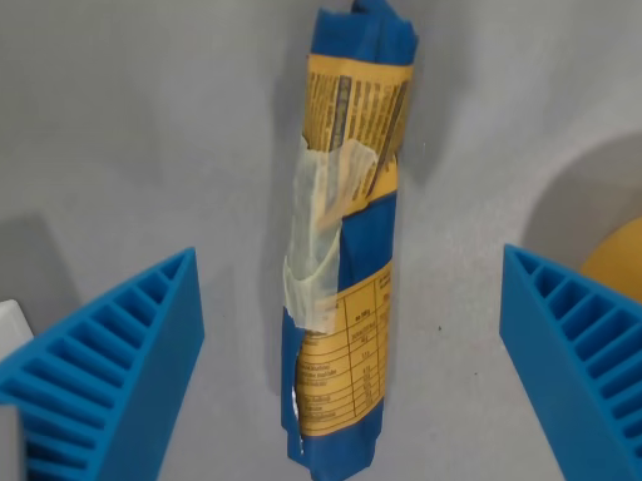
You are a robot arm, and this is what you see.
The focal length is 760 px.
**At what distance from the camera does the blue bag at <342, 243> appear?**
21.9 centimeters

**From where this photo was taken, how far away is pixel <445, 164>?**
24.2 centimeters

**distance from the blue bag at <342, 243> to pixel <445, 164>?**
4.8 centimeters

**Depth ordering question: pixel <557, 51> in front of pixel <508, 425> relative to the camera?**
Yes

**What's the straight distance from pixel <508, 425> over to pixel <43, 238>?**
17.5 centimeters

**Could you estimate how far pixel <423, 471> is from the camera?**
28.4 centimeters

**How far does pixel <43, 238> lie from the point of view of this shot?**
25.5 centimeters

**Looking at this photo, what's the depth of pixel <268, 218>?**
25.0 centimeters

